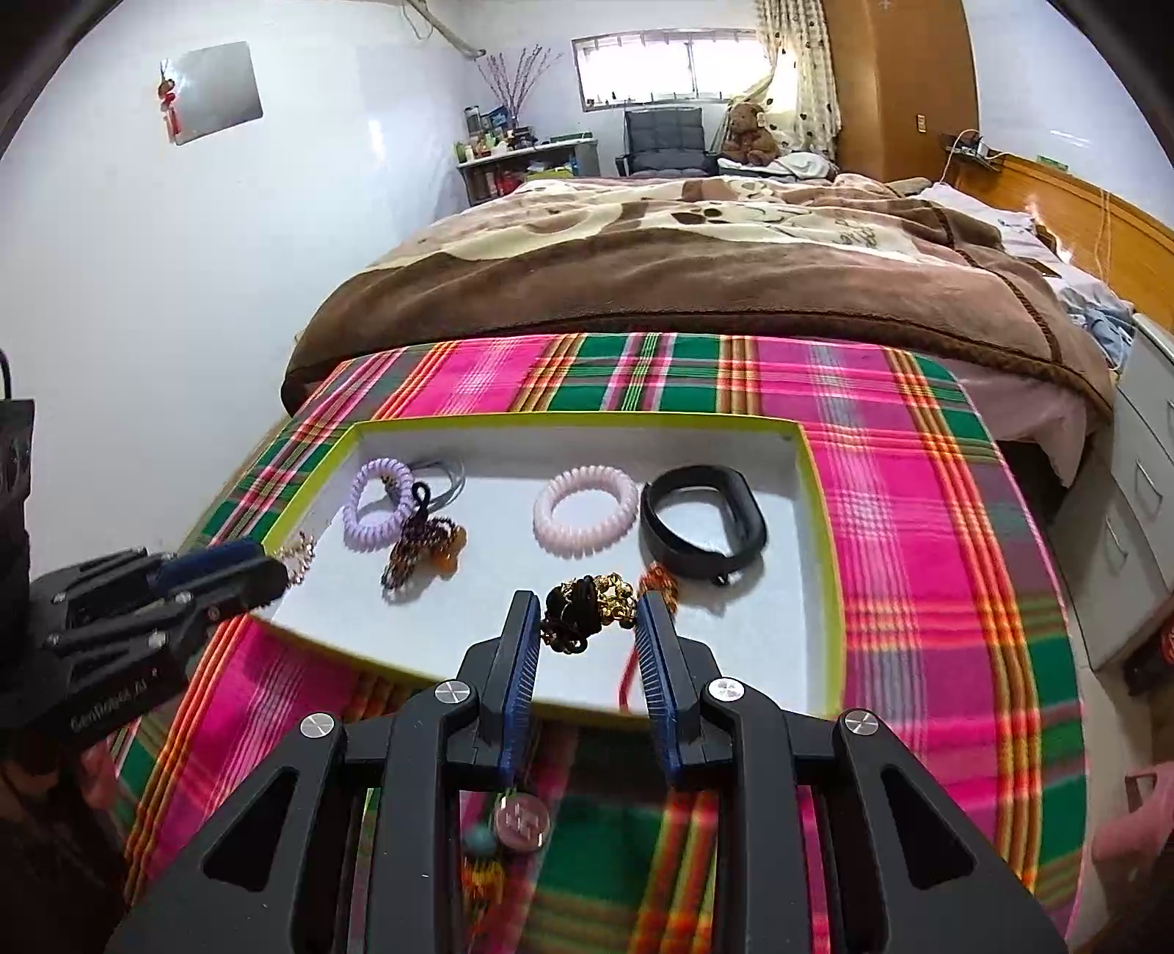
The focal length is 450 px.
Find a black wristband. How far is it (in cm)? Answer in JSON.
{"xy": [687, 561], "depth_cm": 18.5}
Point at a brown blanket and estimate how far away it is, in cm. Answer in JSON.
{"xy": [850, 260], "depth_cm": 62.5}
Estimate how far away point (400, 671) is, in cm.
14.5
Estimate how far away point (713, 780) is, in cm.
6.6
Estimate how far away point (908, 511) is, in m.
0.197
